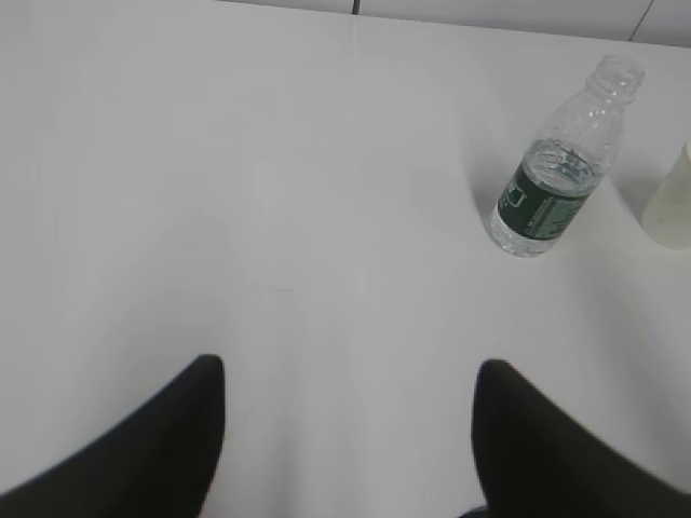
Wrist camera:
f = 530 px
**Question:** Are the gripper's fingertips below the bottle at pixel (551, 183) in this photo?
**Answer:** yes

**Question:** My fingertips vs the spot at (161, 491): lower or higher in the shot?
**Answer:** higher

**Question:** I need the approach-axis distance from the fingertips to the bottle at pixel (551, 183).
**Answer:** approx. 26.0cm

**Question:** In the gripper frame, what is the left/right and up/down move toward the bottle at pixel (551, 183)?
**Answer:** right: 13.9cm and down: 2.3cm

